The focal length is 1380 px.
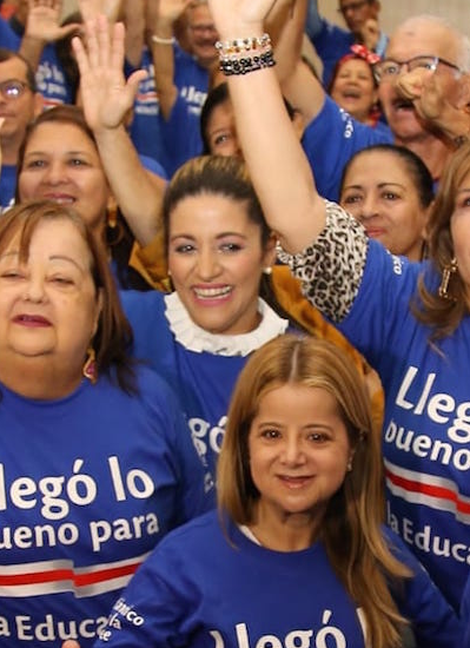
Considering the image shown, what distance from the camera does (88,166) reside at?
354 centimetres

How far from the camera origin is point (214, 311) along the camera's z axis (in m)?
2.85

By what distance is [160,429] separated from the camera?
2598 millimetres

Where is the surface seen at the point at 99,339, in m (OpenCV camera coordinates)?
(-0.26, 0.03, 2.63)

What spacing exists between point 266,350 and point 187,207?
2.00 ft

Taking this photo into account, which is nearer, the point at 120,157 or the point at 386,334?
the point at 386,334

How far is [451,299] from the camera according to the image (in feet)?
8.29

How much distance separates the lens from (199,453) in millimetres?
2777

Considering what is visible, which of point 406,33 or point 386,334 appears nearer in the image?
point 386,334

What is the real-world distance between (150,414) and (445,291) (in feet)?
1.95

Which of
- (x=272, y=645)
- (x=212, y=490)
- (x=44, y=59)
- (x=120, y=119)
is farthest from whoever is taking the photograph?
(x=44, y=59)

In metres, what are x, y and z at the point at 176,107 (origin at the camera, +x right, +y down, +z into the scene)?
(-0.23, -0.84, 5.49)

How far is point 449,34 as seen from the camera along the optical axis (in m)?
3.89

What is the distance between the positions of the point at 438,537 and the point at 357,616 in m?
0.29

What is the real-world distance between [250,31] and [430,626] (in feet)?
3.59

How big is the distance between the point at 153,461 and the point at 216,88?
2027mm

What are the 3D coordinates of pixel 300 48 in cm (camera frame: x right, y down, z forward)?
(15, -63, 325)

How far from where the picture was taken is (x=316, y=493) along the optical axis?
228 centimetres

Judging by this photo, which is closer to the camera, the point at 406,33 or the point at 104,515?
the point at 104,515

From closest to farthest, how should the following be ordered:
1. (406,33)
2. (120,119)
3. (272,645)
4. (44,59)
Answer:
(272,645) < (120,119) < (406,33) < (44,59)

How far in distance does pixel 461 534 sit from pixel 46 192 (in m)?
1.55

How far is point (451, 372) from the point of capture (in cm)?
246

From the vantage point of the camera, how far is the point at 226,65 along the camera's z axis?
246 centimetres
